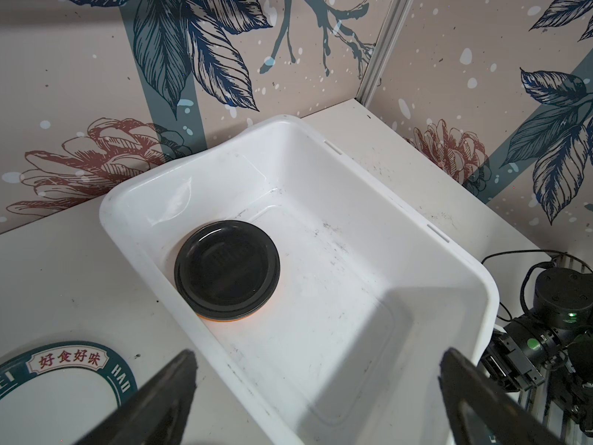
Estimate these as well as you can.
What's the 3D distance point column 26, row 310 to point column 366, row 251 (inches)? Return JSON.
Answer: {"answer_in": 19.1}
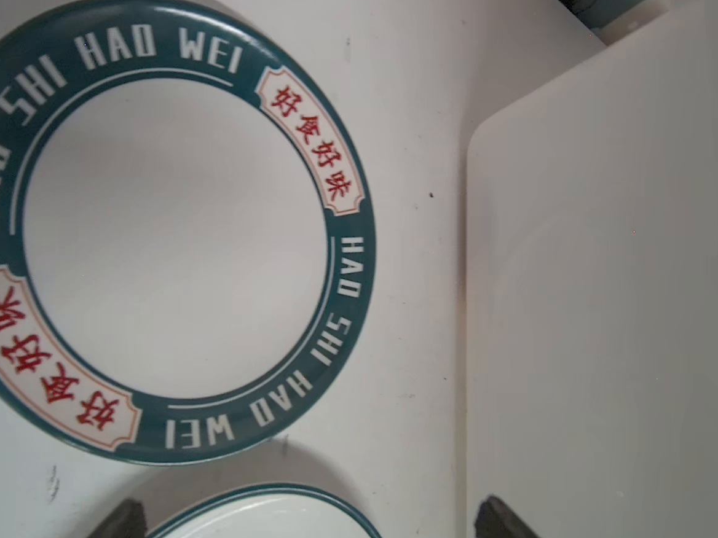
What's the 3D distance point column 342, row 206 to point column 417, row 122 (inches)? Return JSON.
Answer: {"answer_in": 3.6}
